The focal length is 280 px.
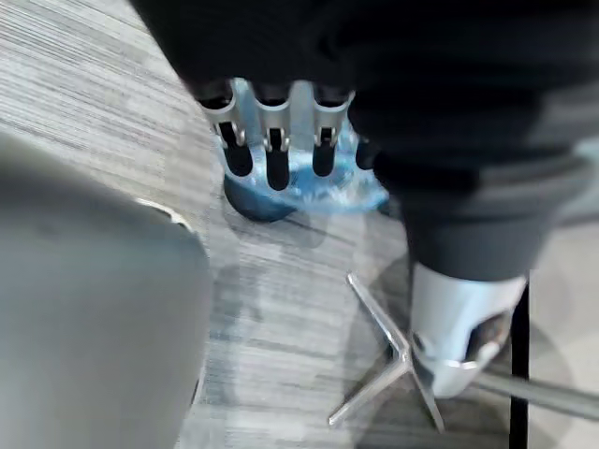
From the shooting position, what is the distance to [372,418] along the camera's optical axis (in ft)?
2.048

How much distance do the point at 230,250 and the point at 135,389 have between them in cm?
47.3

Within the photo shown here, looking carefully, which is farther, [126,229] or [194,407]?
[194,407]

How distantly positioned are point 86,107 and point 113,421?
23.44 inches

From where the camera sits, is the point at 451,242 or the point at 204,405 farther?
the point at 204,405

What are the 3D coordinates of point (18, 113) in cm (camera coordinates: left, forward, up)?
(47.5, 45.7, 19.6)

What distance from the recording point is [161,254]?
0.115 meters

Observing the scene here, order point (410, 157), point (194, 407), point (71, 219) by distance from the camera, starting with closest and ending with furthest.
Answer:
point (410, 157), point (71, 219), point (194, 407)

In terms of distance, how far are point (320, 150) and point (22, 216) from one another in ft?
0.422

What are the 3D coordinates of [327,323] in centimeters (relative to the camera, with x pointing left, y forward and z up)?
(-4.1, 62.2, -19.7)

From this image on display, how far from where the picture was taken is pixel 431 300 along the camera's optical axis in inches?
2.36

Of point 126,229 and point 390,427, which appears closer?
point 126,229

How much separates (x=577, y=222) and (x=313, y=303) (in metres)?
0.797

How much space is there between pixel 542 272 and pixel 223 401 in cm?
93.0

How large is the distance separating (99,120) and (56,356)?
57.6 cm

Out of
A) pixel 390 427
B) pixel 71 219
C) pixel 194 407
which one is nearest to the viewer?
pixel 71 219

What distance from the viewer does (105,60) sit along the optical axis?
0.526 meters

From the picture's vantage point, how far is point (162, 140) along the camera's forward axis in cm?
54.2

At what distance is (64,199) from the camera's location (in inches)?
3.40

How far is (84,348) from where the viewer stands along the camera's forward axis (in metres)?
0.083

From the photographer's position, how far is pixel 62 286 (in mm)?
78

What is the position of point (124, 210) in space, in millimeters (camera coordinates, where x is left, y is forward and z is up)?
(68, 105, 8)

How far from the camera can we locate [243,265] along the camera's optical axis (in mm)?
569
